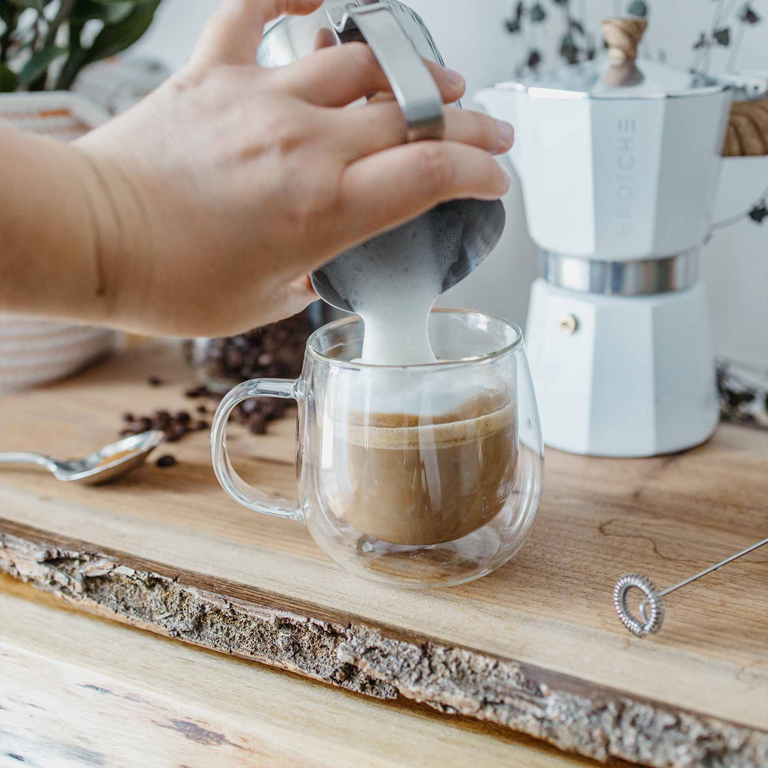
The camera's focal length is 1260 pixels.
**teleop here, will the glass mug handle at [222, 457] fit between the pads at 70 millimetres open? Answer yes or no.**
yes

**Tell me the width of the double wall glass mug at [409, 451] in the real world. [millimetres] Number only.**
117

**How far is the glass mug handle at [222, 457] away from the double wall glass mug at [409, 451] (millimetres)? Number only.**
82

